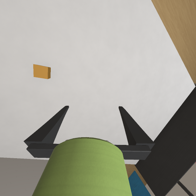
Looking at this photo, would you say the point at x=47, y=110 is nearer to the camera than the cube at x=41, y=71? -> no
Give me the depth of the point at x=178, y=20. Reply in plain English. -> The camera is 45.5 in from the point at x=178, y=20.
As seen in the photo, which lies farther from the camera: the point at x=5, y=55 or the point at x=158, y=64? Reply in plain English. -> I think the point at x=158, y=64.
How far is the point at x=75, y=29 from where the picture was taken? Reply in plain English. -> Approximately 8.3 in.
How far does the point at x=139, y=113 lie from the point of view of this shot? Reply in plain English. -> The depth is 16.4 in.
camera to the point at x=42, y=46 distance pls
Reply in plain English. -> Approximately 7.9 in.
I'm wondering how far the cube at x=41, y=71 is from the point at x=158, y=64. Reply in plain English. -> About 17.8 in, straight-line.
